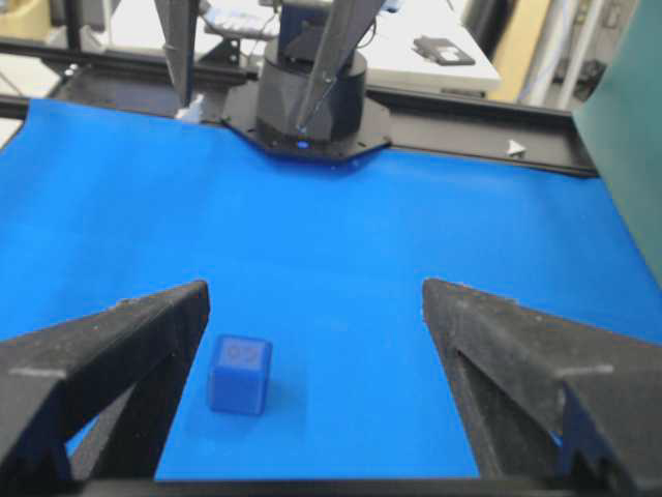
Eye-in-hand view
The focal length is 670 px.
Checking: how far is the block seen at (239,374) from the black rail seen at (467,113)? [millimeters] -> 602 millimeters
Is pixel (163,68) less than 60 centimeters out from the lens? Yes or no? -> no
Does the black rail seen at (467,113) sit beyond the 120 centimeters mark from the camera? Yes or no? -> no
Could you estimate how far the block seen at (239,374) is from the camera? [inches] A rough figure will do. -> 17 inches
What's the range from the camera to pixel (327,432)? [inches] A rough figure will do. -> 19 inches
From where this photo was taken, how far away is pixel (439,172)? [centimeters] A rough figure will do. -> 77 centimeters
